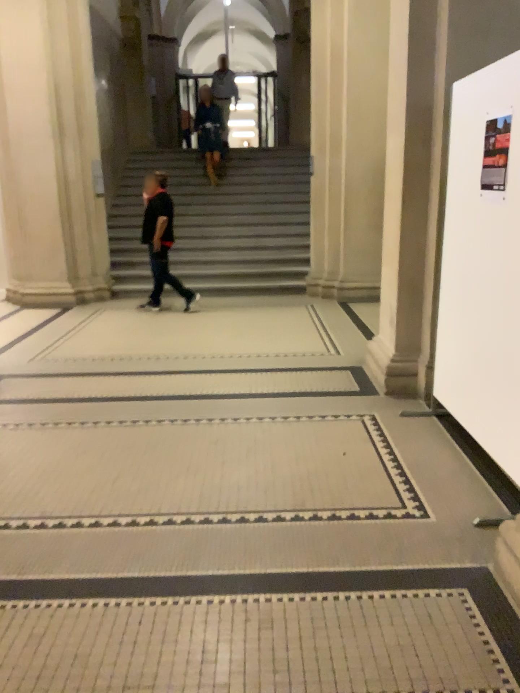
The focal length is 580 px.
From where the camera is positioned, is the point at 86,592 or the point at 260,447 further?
the point at 260,447

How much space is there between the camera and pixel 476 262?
2838mm

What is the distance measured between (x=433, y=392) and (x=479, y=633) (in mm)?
2000

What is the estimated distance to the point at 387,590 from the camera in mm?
2072

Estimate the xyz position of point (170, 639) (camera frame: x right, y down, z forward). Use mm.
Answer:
(-285, 970, 1870)

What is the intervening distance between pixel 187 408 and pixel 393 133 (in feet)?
7.47

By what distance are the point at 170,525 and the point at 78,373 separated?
7.74 ft

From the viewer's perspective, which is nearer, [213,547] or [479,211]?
[213,547]

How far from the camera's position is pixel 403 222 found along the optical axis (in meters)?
3.88

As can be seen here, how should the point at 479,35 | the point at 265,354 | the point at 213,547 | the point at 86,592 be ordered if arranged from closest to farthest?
the point at 86,592 < the point at 213,547 < the point at 479,35 < the point at 265,354

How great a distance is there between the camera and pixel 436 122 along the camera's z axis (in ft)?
11.5

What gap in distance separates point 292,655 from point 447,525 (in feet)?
3.21

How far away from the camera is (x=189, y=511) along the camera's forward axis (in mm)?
2600

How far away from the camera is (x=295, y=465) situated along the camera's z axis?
304cm

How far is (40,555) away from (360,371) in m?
2.83

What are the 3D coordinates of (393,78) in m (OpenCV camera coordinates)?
(0.86, -1.67, 3.71)

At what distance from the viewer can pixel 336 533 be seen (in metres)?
2.41

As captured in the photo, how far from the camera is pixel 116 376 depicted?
4.50 metres

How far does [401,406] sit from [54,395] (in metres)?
2.41

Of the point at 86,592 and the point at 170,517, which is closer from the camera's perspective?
the point at 86,592

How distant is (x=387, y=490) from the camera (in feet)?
9.02

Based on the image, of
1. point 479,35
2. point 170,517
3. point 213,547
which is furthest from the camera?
point 479,35

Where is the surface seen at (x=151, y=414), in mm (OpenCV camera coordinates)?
(-703, 494, 3791)
